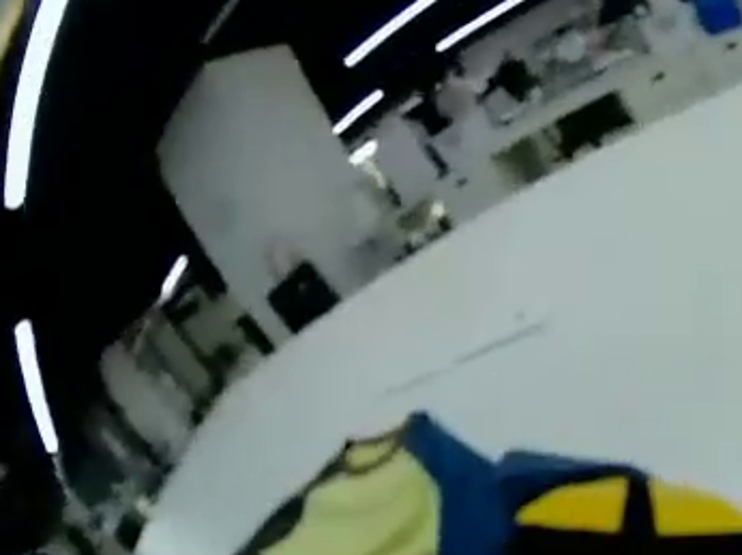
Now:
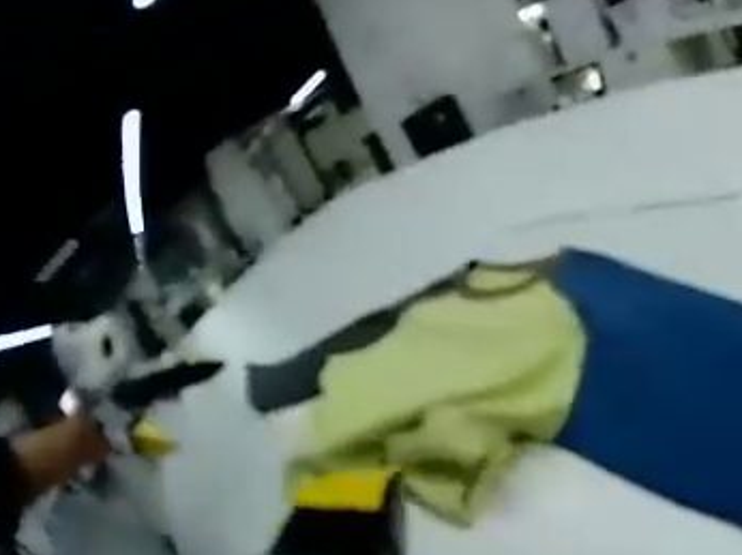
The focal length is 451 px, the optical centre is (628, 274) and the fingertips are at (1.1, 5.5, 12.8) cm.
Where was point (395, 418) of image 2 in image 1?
out of view
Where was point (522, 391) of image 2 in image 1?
[402, 545]
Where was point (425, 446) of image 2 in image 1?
out of view
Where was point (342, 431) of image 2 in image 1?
out of view
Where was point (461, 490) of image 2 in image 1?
out of view
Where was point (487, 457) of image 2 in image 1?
out of view
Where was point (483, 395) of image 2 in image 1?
out of view
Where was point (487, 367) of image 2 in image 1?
[375, 532]
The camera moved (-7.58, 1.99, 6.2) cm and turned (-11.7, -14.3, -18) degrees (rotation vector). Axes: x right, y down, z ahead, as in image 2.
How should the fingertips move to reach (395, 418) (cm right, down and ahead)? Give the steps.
In image 1: out of view, so can't triangulate
Depth by eye ~ 24.8 cm
Right of the camera ~ -14.7 cm
Down from the camera ~ 9.1 cm
Offset = (right, down, depth) - fingertips = (-14.7, 9.1, 24.8) - (1.1, 5.5, 12.8) = (-15.8, 3.6, 12.0) cm
Between the fingers? no
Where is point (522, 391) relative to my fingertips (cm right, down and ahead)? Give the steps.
In image 1: (402, 545)
Lens distortion: too large to triangulate
Depth by eye ~ 27.5 cm
Right of the camera ~ -6.7 cm
Down from the camera ~ 7.4 cm
Offset = (right, down, depth) - fingertips = (-6.7, 7.4, 27.5) - (1.1, 5.5, 12.8) = (-7.8, 1.9, 14.7) cm
Between the fingers? no
